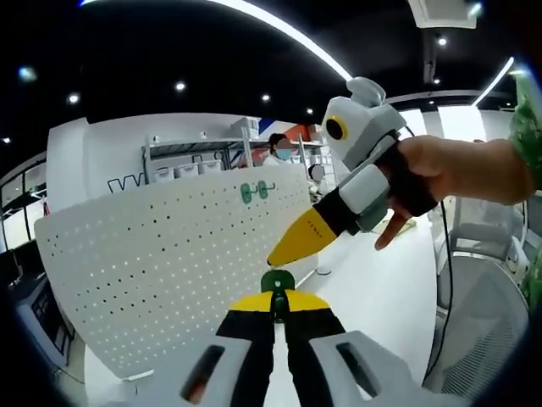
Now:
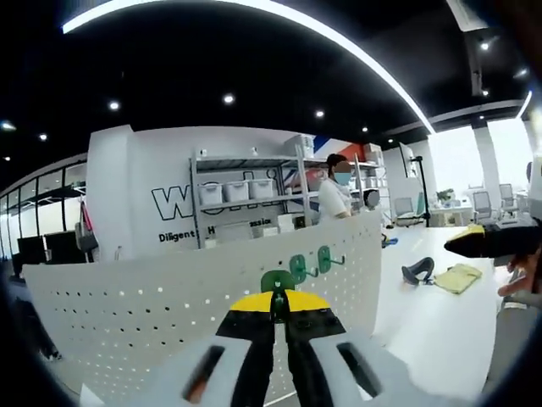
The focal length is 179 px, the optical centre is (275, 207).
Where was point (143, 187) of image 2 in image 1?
[100, 179]
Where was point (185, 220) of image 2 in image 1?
hidden
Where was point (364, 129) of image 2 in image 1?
[309, 111]
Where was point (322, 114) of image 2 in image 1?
[268, 97]
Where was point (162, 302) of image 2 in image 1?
[166, 212]
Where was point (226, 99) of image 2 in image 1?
[178, 87]
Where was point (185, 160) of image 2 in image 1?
[138, 149]
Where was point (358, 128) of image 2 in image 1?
[304, 110]
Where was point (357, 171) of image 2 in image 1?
[301, 150]
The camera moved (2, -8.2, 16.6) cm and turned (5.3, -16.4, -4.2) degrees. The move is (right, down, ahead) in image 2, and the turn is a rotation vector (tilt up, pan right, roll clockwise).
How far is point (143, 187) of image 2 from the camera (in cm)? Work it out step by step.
Match in image 1: (100, 179)
Lens distortion: too large to triangulate
Depth ≈ 200.8 cm
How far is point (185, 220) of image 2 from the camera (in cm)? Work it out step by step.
Match in image 1: hidden, so can't triangulate
Depth ≈ 230.2 cm
